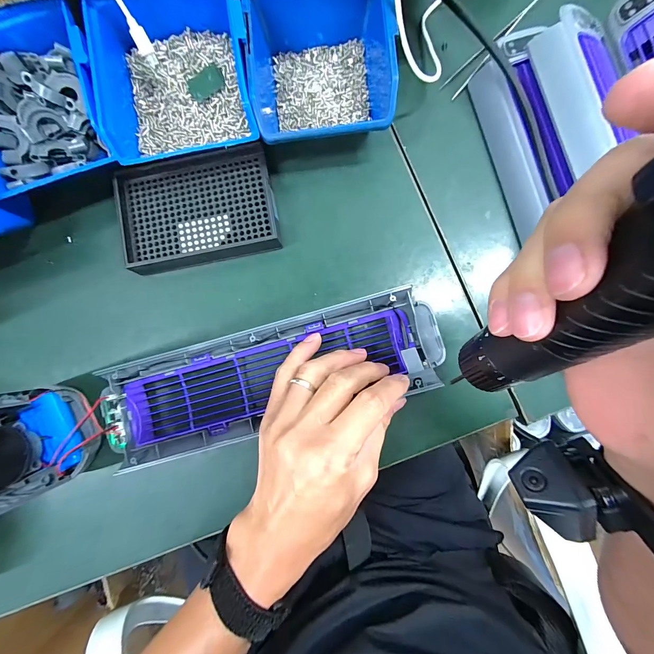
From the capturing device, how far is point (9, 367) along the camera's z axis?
11.39 inches

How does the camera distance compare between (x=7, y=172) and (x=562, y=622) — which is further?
(x=562, y=622)

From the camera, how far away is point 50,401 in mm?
262

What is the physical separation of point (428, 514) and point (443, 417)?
18.5 cm

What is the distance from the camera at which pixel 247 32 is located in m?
0.230

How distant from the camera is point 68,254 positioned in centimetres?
30.2

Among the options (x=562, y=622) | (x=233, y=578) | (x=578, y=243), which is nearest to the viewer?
(x=578, y=243)

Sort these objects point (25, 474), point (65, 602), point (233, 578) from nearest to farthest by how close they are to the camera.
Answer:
1. point (233, 578)
2. point (25, 474)
3. point (65, 602)

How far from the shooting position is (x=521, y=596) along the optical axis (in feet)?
1.146

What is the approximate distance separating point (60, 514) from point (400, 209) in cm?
42.5

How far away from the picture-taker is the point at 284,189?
28.4 centimetres

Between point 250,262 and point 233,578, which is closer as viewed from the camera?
point 233,578

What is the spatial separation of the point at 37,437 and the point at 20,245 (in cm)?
18.8

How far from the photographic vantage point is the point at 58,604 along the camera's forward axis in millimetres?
805

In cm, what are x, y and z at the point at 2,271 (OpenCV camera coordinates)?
(-32.4, -5.6, 30.4)

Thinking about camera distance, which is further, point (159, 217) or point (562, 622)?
point (562, 622)

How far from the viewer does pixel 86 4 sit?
23.7 cm

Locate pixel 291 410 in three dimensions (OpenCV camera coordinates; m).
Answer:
(-0.024, 0.057, 0.206)

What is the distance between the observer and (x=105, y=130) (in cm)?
23.1

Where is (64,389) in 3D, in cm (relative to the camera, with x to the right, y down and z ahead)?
(-23.1, 5.5, 26.9)

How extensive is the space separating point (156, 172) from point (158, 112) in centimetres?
5.2

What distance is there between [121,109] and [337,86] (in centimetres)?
18.9

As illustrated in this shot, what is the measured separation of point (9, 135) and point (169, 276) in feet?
0.590
